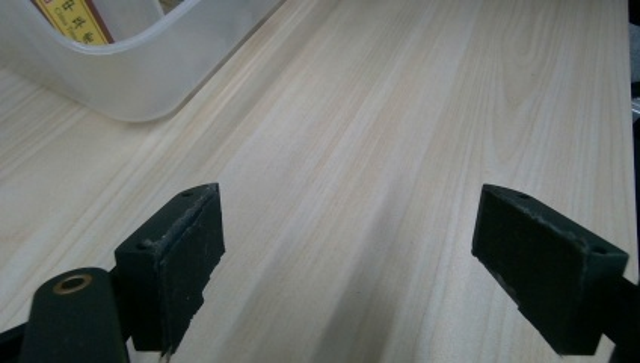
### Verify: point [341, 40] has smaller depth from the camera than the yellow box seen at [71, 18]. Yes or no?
no

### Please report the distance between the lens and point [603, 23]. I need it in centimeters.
24.3 cm, roughly.

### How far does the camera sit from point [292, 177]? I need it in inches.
Around 6.0 in.

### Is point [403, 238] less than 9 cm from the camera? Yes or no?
no

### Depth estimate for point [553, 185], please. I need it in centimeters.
That's 16.5 cm.

